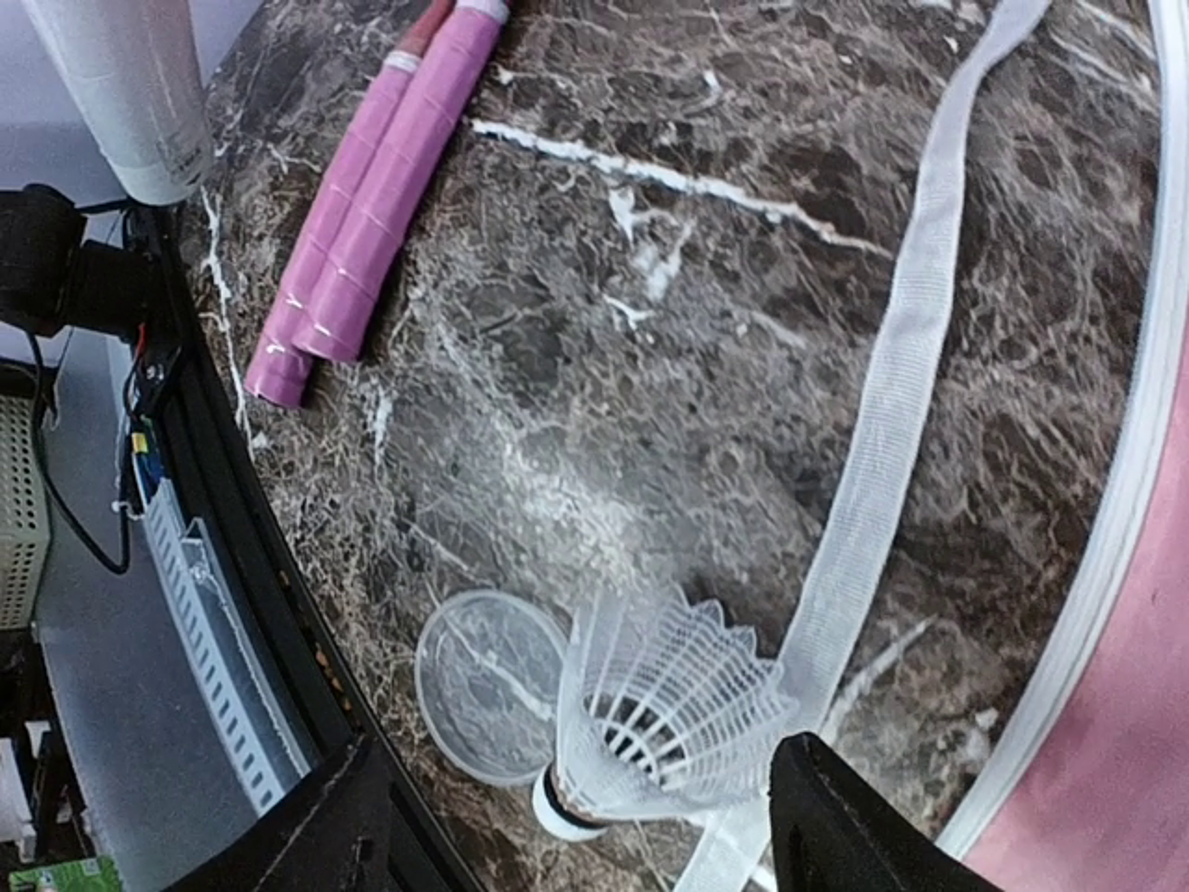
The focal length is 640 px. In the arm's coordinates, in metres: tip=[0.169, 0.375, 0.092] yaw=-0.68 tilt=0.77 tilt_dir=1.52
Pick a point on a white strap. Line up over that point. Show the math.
White strap: pixel (898, 391)
Spot straight below the gripper: (727, 676)
Offset right in the picture ~ 0.049 m
Offset up in the picture ~ 0.074 m
Picture right, in the arm's axes = (cos(yaw), sin(yaw)) = (cos(-0.68), sin(-0.68)) = (0.778, -0.629)
Picture up, in the arm's axes = (-sin(yaw), cos(yaw)) = (0.629, 0.778)
Move = offset right * picture right + offset up * picture up = 0.049 * (0.778, -0.629) + 0.074 * (0.629, 0.778) = (0.085, 0.027) m
Goal = tip + move = (0.169, 0.375) + (0.085, 0.027) = (0.254, 0.402) m
Length of the move = sqrt(0.085**2 + 0.027**2) = 0.089 m
Lined up before moving (within 0.02 m)? 0.089 >= 0.02, so no
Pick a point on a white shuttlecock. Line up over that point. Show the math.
White shuttlecock: pixel (675, 716)
Spot straight below the gripper: (727, 676)
Offset right in the picture ~ -0.016 m
Offset up in the picture ~ -0.013 m
Picture right, in the arm's axes = (cos(yaw), sin(yaw)) = (cos(-0.68), sin(-0.68)) = (0.778, -0.629)
Picture up, in the arm's axes = (-sin(yaw), cos(yaw)) = (0.629, 0.778)
Move = offset right * picture right + offset up * picture up = -0.016 * (0.778, -0.629) + (-0.013) * (0.629, 0.778) = (-0.021, 0.000) m
Goal = tip + move = (0.169, 0.375) + (-0.021, 0.000) = (0.148, 0.375) m
Length of the move = sqrt((-0.021)**2 + 0.000**2) = 0.021 m
Lined up before moving (within 0.02 m)? 0.021 >= 0.02, so no
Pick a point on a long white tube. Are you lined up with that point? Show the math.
Long white tube: pixel (125, 56)
Spot straight below the gripper: (727, 676)
Offset right in the picture ~ -0.209 m
Offset up in the picture ~ 0.240 m
Picture right, in the arm's axes = (cos(yaw), sin(yaw)) = (cos(-0.68), sin(-0.68)) = (0.778, -0.629)
Picture up, in the arm's axes = (-sin(yaw), cos(yaw)) = (0.629, 0.778)
Move = offset right * picture right + offset up * picture up = -0.209 * (0.778, -0.629) + 0.240 * (0.629, 0.778) = (-0.012, 0.318) m
Goal = tip + move = (0.169, 0.375) + (-0.012, 0.318) = (0.157, 0.693) m
Length of the move = sqrt((-0.012)**2 + 0.318**2) = 0.318 m
Lined up (within 0.02 m)? 0.318 >= 0.02, so no
